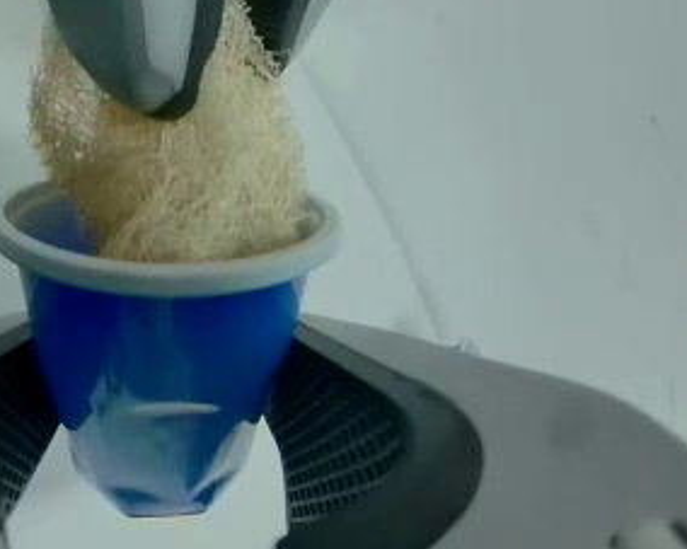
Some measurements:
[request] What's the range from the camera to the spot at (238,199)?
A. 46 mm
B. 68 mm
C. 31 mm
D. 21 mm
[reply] B.
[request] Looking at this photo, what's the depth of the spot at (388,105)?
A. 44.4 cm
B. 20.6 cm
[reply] A.
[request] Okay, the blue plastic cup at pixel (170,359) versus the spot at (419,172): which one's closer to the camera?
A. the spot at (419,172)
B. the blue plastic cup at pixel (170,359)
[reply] B.
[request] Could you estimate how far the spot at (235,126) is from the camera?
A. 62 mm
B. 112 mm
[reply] A.
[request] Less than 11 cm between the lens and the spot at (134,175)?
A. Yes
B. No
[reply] A.
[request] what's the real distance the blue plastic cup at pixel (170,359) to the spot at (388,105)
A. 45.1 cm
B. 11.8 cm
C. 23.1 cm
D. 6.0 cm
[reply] A.
